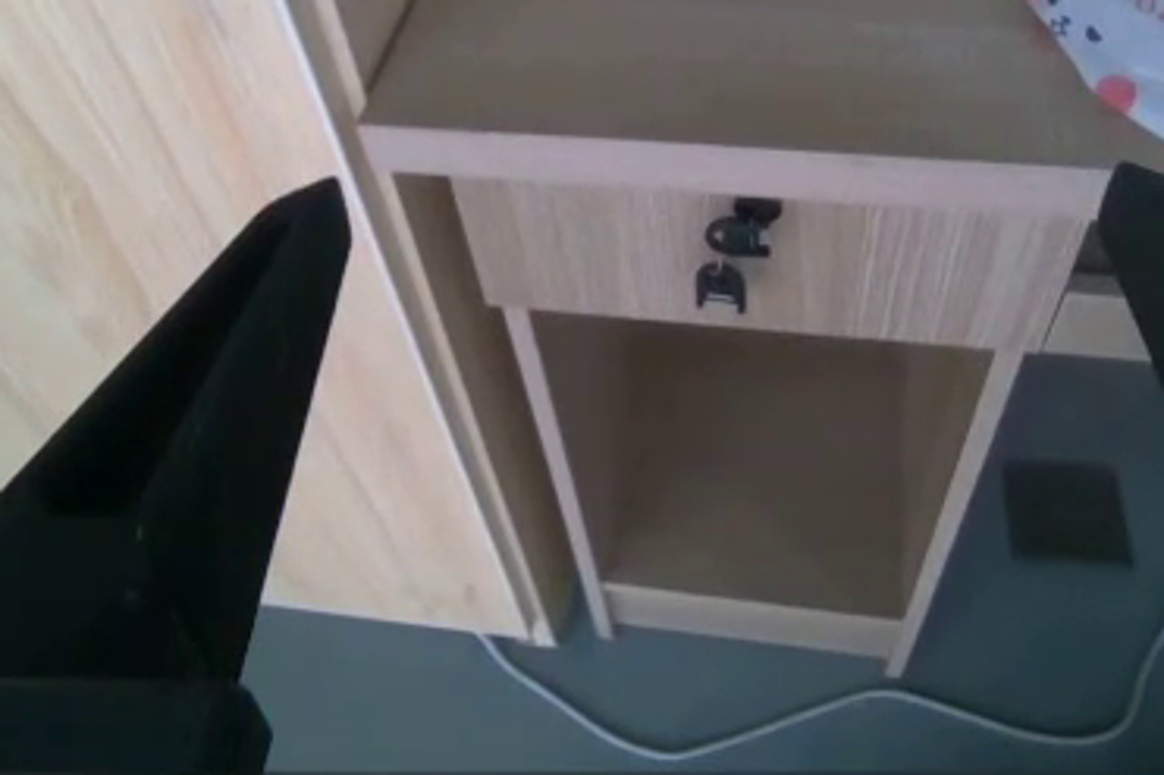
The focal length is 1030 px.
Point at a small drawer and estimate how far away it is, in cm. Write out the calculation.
Pixel: (942, 277)
Edges: (471, 245), (1062, 285)
Span in the image = √((1062 − 471)² + (285 − 245)²) = 592 px
True span ≈ 28.7 cm
Depth = focal length × true span ÷ span in the image = 1030 × 28.7 ÷ 592 = 49.9 cm
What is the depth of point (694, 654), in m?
0.976
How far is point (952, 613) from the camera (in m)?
0.982
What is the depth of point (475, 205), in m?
0.496
